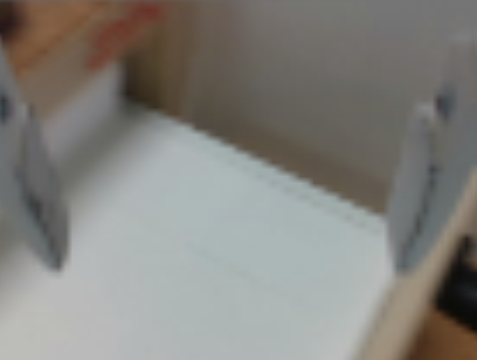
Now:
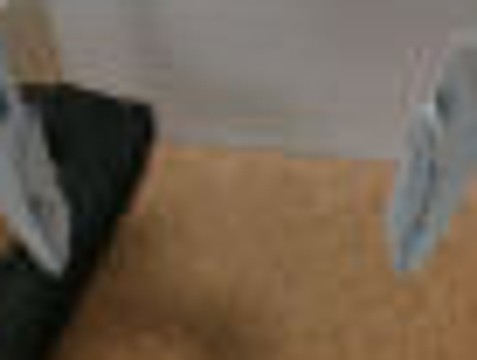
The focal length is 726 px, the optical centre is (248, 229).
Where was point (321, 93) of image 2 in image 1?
out of view
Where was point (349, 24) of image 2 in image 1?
out of view
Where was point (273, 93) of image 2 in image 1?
out of view
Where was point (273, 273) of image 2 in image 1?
out of view
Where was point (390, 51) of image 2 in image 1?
out of view
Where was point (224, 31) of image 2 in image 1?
out of view
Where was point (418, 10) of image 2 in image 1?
out of view
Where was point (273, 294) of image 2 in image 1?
out of view
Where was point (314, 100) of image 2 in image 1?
out of view
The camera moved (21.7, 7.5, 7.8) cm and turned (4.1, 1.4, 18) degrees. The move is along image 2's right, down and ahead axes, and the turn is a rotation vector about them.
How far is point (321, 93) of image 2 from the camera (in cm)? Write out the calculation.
In image 1: out of view, so can't triangulate
Depth by eye ≈ 47.5 cm
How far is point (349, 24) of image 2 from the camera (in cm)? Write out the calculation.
In image 1: out of view, so can't triangulate
Depth by eye ≈ 43.6 cm
